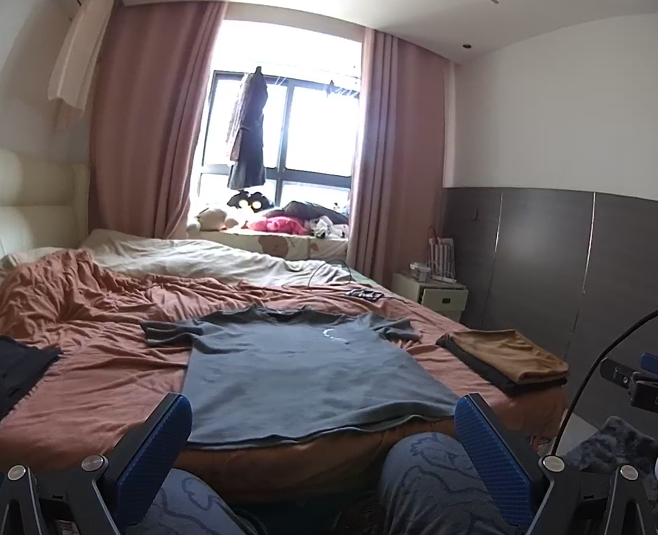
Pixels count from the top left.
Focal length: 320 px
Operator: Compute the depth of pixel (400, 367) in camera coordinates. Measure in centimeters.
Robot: 73 centimeters
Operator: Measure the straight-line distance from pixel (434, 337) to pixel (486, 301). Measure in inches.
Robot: 47 inches
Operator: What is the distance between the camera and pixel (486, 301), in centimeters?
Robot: 195 centimeters
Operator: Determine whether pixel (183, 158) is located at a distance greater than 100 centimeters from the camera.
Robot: Yes
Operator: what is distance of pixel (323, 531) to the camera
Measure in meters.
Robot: 0.44 meters
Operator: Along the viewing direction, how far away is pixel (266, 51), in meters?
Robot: 2.17 meters
